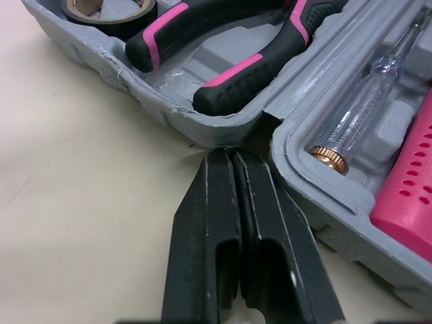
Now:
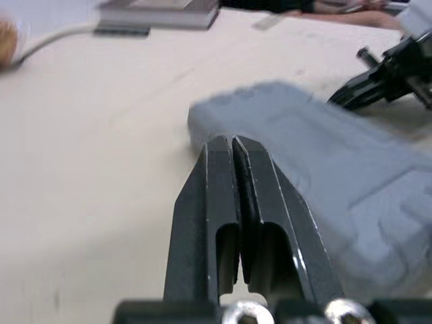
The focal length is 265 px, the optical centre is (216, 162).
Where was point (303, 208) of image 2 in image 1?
on the gripper
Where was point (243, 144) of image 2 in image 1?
on the gripper
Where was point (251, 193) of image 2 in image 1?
on the gripper
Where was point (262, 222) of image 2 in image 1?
on the gripper
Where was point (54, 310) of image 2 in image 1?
out of view
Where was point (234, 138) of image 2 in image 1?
on the gripper
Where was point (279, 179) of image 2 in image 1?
on the gripper
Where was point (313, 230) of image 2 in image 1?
on the gripper
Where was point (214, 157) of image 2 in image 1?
on the gripper
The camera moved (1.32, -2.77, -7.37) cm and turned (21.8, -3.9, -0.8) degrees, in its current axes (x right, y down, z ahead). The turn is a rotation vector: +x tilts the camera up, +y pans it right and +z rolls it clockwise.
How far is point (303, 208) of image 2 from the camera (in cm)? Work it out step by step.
Match in image 1: it moves with the camera, so can't triangulate
Depth: about 6.4 cm
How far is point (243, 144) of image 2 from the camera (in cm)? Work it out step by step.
Match in image 1: it moves with the camera, so can't triangulate
Depth: about 8.0 cm
